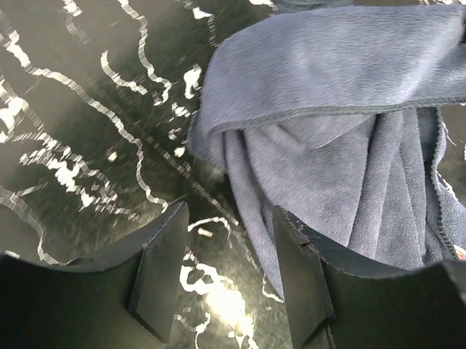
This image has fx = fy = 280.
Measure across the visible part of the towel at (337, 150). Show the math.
True span ~ 18.5 cm
Edges: (191, 152), (444, 149)
Apparent span = sqrt((444 - 191)**2 + (152 - 149)**2) = 253 px
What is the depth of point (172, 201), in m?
0.215
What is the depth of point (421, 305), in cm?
3.7
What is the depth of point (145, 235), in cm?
9.8
